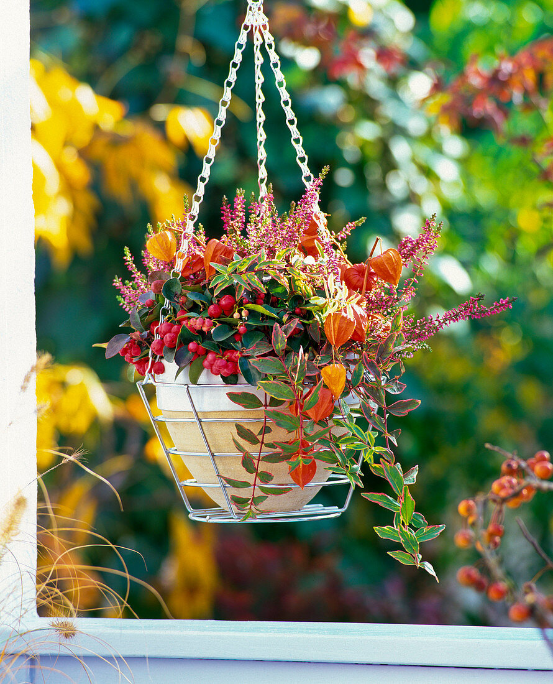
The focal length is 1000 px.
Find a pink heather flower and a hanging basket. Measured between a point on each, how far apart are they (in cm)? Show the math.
Pink heather flower: pixel (450, 317), depth ≈ 100.7 cm
Hanging basket: pixel (219, 454), depth ≈ 103.3 cm
Difference in the image plane ≈ 27.3 cm
Depth difference = 103.3 - 100.7 = 2.6 cm
Total distance = √(difference in the image plane² + depth difference²) = √(27.3² + 2.6²) = 27.4 cm
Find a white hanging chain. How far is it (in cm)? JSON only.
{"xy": [260, 114], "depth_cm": 115.5}
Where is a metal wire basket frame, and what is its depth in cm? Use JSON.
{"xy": [223, 485], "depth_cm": 103.5}
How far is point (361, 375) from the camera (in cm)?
98.2
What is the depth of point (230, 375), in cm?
99.8
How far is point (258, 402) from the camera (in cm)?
98.3
